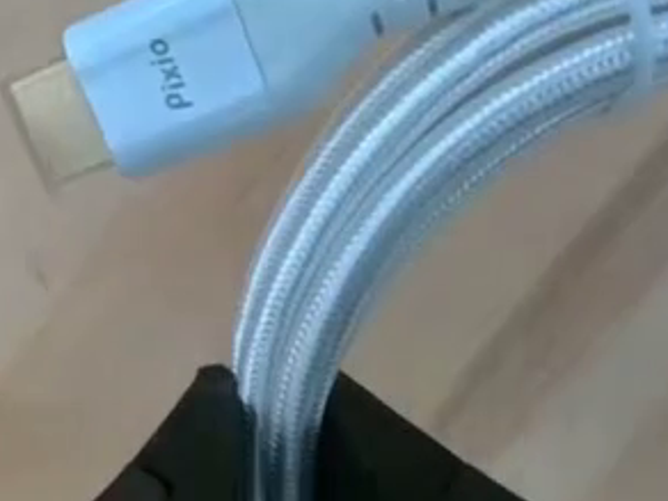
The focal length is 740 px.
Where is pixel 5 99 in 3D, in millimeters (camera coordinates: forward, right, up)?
(170, -79, 37)

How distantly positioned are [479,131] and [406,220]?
1.2 centimetres

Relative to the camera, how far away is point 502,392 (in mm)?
196

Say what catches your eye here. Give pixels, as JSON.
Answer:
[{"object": "white braided cable", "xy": [424, 99]}]

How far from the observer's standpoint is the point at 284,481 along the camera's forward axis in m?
0.090

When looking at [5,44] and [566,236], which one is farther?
[566,236]

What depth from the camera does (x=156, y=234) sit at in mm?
180

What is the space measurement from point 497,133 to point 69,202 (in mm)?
124

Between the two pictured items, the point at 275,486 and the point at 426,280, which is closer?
the point at 275,486

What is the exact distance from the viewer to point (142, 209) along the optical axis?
0.586ft

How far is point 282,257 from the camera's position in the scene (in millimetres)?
90

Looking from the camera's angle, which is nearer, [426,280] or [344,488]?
[344,488]

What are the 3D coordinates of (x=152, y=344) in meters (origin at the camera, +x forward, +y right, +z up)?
(0.186, -0.047, -0.024)

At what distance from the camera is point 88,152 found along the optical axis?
8.2 cm

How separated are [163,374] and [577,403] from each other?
10.5 cm

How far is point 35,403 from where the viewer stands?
186mm

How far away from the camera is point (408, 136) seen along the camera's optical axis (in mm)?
86
